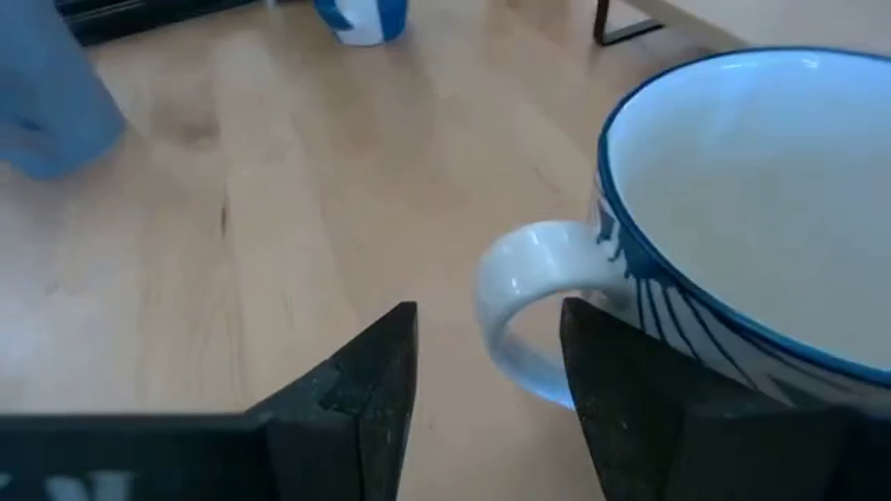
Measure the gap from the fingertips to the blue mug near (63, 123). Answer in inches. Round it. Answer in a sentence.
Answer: The straight-line distance between the gripper tips and the blue mug near (63, 123) is 12 in.
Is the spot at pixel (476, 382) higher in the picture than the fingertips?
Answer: No.
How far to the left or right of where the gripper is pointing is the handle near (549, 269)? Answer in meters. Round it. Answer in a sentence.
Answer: Compared with the fingertips, the handle near (549, 269) sits off to the side by 0.01 m right.
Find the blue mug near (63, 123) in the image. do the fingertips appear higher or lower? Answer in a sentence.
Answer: In the image, the fingertips appear lower than the blue mug near (63, 123).
